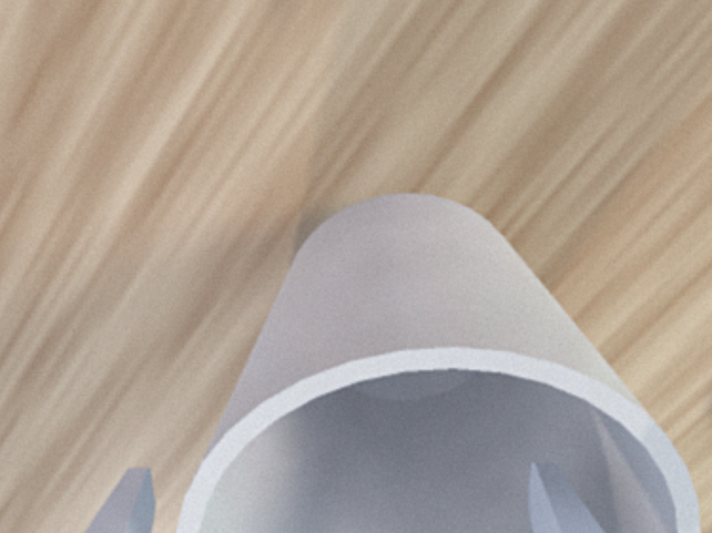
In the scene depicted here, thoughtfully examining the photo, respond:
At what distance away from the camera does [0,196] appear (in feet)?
0.577

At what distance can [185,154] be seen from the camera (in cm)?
17.3

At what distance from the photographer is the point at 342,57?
0.165 meters

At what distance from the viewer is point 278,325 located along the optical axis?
0.136m

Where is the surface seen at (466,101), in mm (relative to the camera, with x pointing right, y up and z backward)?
(21, 31, -169)

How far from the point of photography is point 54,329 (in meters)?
0.190

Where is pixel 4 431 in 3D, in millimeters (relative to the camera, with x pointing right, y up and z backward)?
(-83, -39, -203)

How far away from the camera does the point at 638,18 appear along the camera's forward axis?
162 millimetres

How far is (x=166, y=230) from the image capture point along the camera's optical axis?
0.590 feet

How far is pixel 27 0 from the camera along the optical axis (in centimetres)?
15.9
